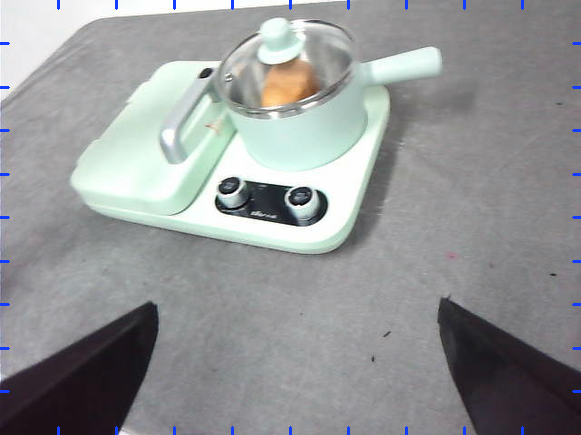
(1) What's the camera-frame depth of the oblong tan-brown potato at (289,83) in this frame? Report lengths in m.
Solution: about 0.429 m
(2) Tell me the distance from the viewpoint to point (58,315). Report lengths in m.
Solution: about 0.491 m
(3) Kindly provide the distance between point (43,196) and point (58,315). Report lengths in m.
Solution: about 0.238 m
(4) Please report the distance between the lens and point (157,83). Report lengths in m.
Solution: about 0.588 m
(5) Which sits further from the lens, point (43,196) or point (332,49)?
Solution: point (43,196)
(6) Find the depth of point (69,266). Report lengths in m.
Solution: about 0.536 m
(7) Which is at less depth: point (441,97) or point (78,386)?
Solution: point (78,386)
